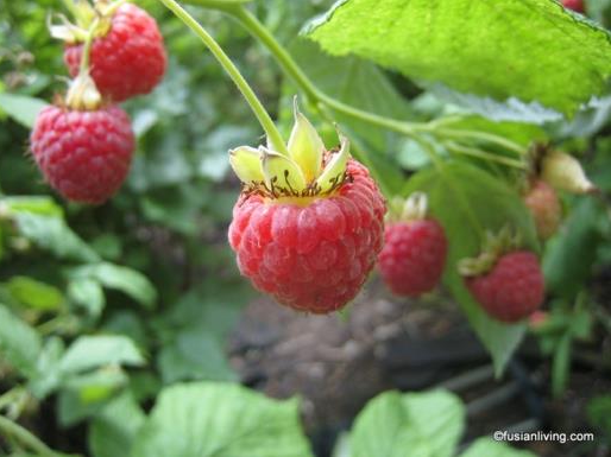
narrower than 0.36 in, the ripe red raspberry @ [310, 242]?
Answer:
no
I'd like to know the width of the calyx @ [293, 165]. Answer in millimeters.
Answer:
It's about 16 mm across.
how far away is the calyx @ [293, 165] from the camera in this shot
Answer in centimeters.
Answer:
The depth is 16.0 cm.
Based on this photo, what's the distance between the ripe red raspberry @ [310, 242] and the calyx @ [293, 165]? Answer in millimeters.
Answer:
I get 11 mm.
